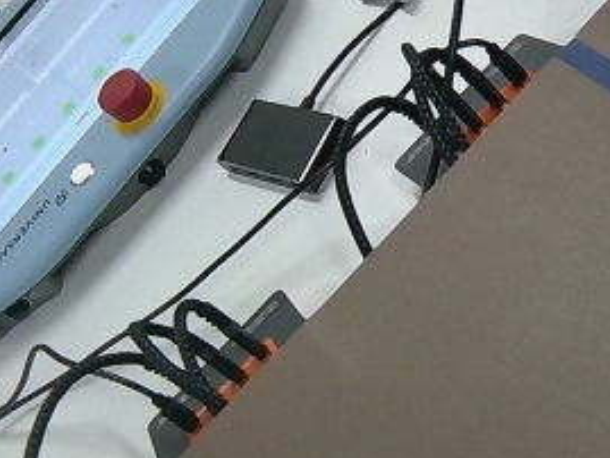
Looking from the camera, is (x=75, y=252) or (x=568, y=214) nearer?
(x=568, y=214)

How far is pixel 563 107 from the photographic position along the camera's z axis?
1.191 feet

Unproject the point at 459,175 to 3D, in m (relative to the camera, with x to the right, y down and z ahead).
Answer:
(0.055, -0.019, 0.374)

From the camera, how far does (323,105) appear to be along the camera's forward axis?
0.597 m

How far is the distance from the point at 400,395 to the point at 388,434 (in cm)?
1.3

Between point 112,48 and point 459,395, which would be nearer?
point 459,395

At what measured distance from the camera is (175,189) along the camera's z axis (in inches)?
24.66

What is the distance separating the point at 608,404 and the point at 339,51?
0.359 metres

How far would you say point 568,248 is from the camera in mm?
333

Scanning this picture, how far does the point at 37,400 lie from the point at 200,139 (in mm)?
173

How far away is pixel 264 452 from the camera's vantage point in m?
0.360

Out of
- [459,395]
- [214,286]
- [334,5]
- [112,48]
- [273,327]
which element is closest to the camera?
[459,395]

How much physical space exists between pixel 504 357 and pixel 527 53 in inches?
8.62

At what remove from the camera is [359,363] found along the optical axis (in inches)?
14.03

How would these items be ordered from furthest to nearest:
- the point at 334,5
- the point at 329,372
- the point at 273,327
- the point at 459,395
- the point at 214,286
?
the point at 334,5
the point at 214,286
the point at 273,327
the point at 329,372
the point at 459,395

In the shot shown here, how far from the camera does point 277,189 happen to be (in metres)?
0.580

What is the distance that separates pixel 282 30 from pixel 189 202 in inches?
4.86

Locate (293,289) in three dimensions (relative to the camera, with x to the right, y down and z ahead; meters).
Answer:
(-0.005, 0.030, 0.536)

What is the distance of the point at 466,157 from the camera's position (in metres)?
0.376

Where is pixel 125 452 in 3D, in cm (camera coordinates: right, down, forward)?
(-8.8, 11.2, 54.2)

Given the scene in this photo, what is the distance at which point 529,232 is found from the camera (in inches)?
13.58

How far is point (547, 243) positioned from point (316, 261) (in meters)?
0.211
